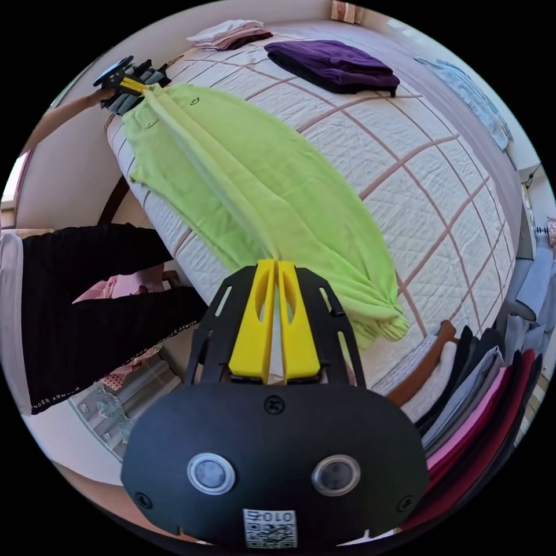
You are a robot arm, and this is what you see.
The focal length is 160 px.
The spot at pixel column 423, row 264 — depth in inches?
7.9

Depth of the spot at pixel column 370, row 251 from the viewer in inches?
8.1

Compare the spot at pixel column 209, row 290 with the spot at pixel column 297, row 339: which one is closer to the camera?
spot at pixel column 297, row 339

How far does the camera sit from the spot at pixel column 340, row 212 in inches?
8.0

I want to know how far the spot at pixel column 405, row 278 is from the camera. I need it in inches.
8.2

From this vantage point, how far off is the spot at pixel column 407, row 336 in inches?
8.6

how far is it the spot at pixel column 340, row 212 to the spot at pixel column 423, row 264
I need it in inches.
6.4

